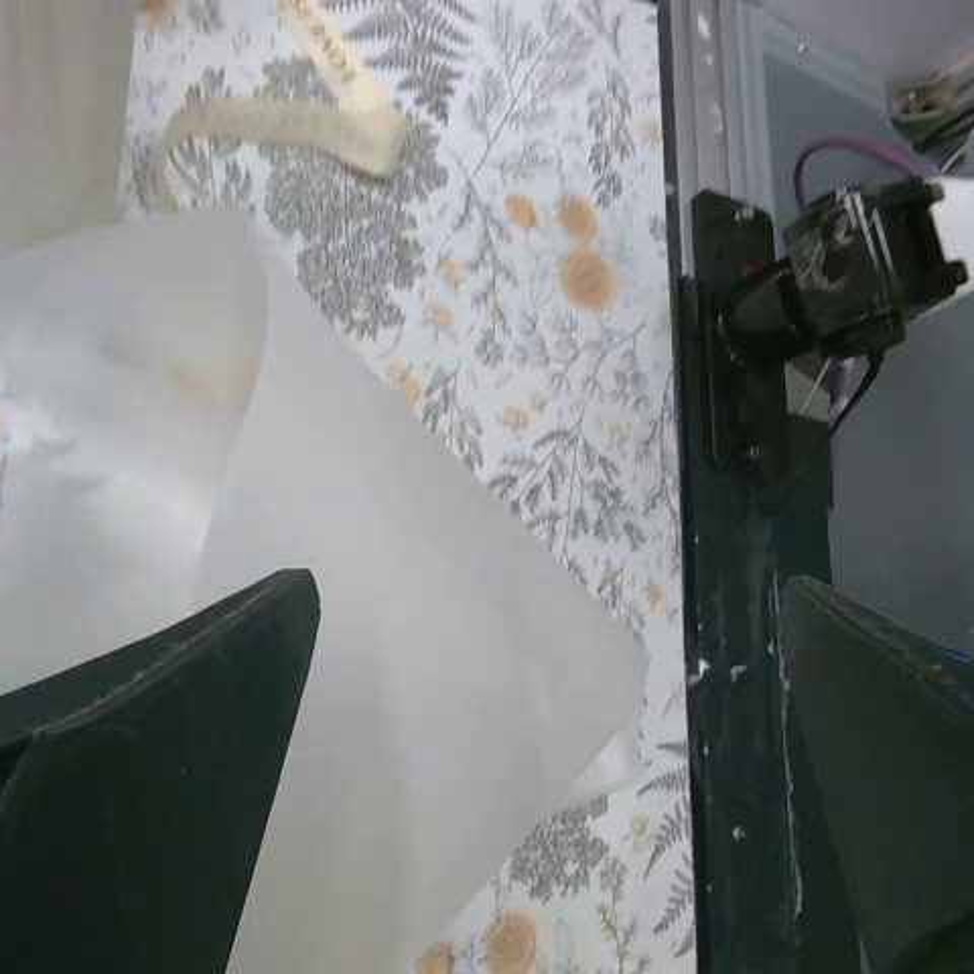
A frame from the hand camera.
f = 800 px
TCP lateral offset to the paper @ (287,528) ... left 12.2 cm
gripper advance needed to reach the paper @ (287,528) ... 14.0 cm
